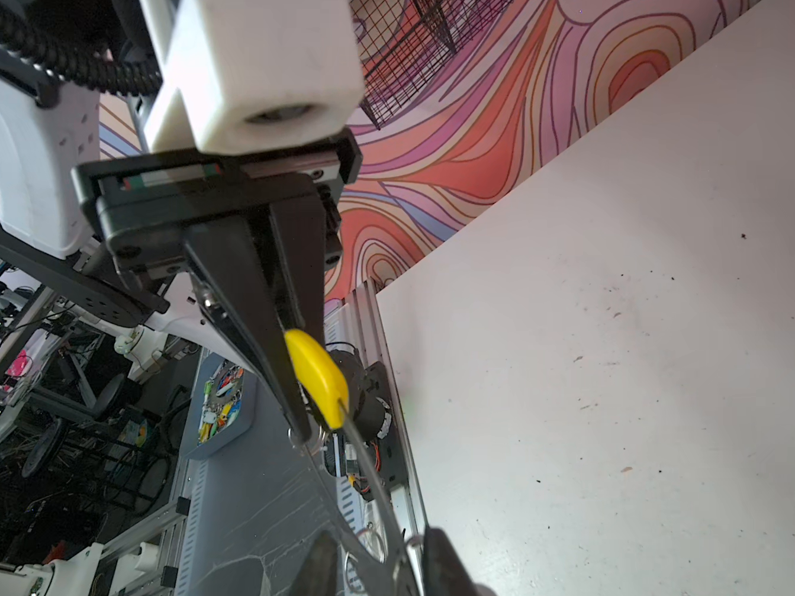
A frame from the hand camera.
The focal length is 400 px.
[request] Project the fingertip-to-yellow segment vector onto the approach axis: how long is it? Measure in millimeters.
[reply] 33 mm
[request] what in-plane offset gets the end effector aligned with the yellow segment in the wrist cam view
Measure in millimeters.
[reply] Left by 14 mm / up by 25 mm
